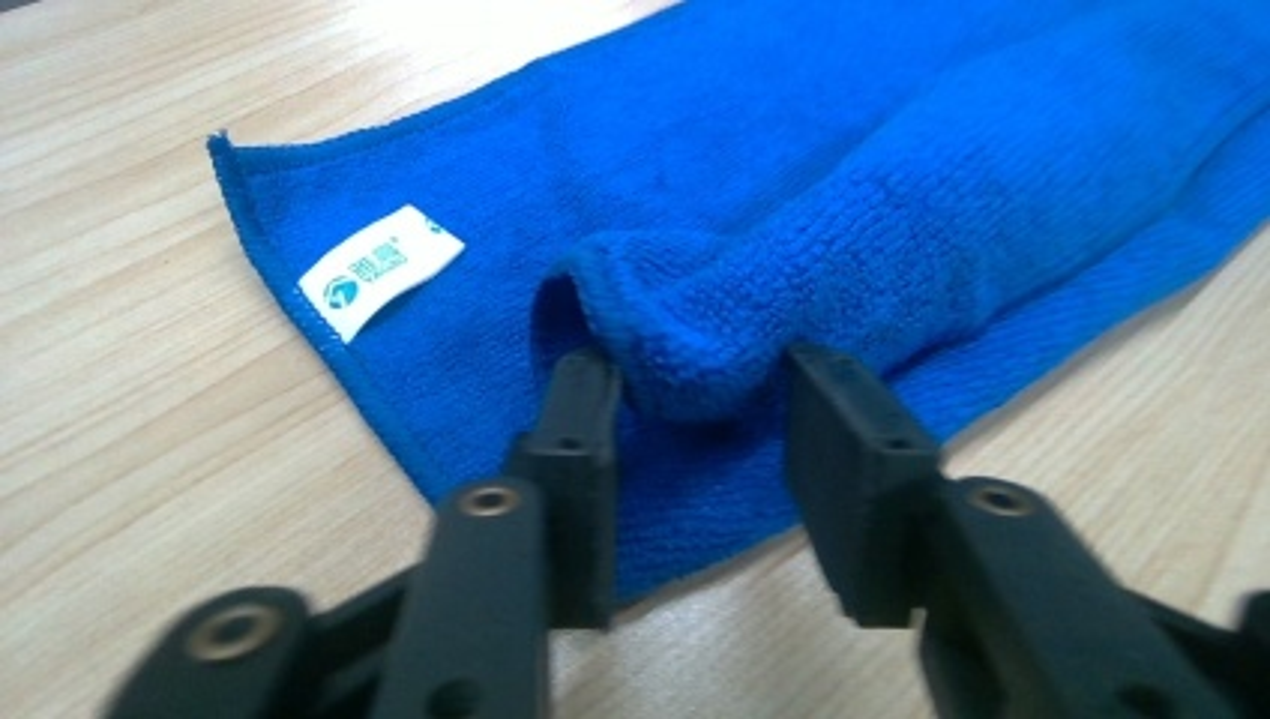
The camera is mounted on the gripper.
Distance of the cloth at (900, 181) relative to the white label at (375, 271)? (in centimeters) 11.5 cm
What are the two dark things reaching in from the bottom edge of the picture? Gripper fingers
Give the depth of the cloth at (900, 181) relative to the camera. (in centimeters) 12.2 cm
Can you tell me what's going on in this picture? A dark two-fingered gripper is positioned around a raised fold of a blue towel with a white tag, which lies on a light wood-grain surface.
The white label at (375, 271) is how far from the camera? (in centimeters) 15.2 cm
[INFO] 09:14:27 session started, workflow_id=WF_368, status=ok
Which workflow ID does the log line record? The log line records the workflow ID WF_368.
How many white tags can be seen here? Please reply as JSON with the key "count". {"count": 1}
